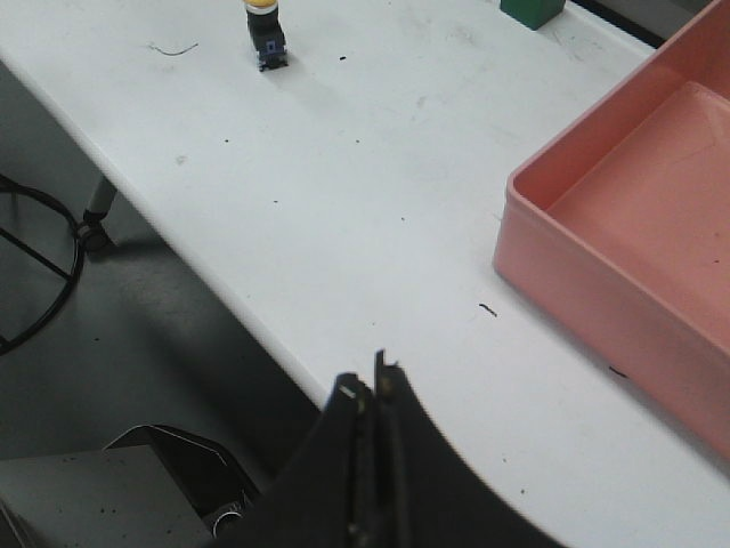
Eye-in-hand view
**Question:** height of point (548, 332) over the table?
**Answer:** approx. 0.000 metres

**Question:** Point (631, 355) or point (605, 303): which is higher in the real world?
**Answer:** point (605, 303)

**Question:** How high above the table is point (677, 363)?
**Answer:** approx. 0.061 metres

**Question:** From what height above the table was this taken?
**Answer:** approx. 0.384 metres

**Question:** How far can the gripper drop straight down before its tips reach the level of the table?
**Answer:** approx. 0.267 metres

